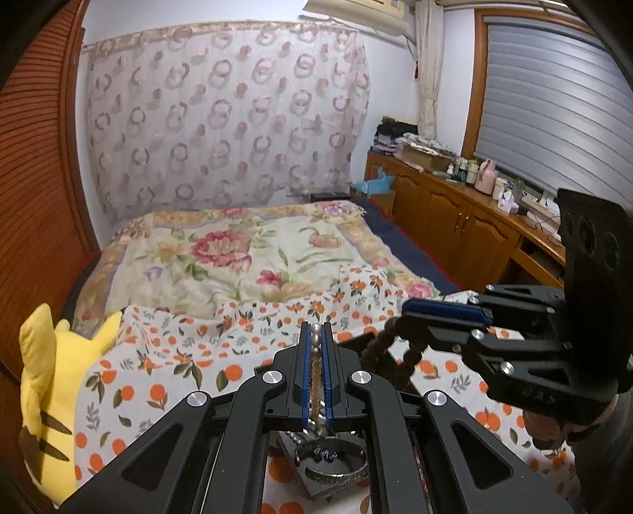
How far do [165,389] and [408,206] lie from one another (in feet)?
6.001

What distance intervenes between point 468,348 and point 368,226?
1.145 meters

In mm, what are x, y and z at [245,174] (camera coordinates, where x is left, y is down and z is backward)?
(558, -750, -1761)

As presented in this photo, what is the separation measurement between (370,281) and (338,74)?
70.13 inches

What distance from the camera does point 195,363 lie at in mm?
244

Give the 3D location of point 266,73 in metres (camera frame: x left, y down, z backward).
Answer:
(0.363, -1.441, -1.332)

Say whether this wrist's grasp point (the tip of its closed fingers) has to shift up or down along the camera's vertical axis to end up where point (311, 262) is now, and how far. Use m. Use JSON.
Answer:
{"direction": "up", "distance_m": 0.059}

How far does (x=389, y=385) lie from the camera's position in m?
0.074

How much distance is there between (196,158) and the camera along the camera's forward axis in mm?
1528

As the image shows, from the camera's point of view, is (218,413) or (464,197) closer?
(218,413)

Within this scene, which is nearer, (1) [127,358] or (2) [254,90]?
(1) [127,358]

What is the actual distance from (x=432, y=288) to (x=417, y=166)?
1.138 metres

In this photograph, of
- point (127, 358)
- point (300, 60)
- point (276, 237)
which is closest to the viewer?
point (127, 358)

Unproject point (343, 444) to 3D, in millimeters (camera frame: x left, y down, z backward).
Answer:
(-24, 156, -175)

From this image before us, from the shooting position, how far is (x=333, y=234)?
1108 mm

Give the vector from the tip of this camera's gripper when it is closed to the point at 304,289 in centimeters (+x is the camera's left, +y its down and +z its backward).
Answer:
(3.9, 3.0, -64.6)

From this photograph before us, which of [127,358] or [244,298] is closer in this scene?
[127,358]

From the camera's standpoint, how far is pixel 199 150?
4.933 ft

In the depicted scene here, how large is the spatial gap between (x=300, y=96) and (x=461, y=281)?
176.4 cm

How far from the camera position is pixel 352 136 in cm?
184.2

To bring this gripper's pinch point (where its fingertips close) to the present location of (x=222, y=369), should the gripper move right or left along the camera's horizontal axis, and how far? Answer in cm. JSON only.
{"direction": "left", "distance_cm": 10.7}

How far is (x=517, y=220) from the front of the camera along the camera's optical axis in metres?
1.007

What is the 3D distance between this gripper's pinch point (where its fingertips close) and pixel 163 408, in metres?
0.209

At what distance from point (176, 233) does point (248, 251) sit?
0.387 m

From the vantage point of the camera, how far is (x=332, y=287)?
2.458ft

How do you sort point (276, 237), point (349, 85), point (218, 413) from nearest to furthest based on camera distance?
point (218, 413) → point (276, 237) → point (349, 85)

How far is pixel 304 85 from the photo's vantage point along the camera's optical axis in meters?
1.477
